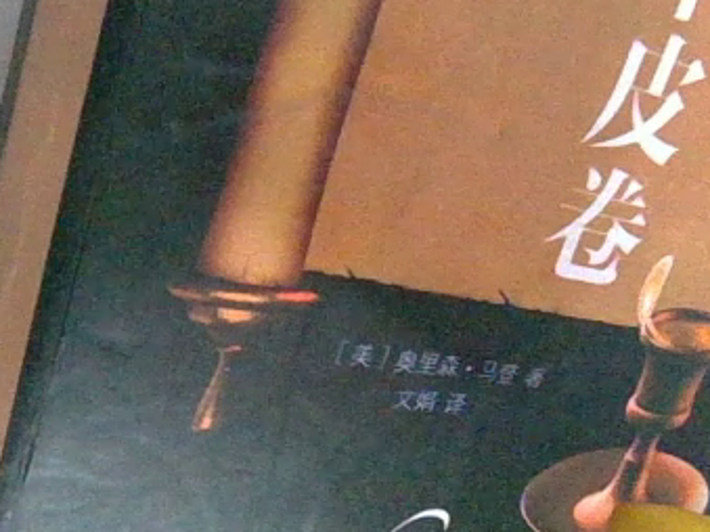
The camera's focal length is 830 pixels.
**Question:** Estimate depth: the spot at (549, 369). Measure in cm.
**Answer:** 11.2 cm

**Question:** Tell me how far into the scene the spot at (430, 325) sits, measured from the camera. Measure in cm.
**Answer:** 10.0 cm

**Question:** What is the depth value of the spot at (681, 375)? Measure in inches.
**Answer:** 4.9 in

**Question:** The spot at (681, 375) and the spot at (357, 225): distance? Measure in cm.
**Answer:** 6.1 cm

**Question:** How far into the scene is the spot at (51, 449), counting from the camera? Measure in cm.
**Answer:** 8.2 cm

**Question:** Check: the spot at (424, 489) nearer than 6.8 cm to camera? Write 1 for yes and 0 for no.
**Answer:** 0

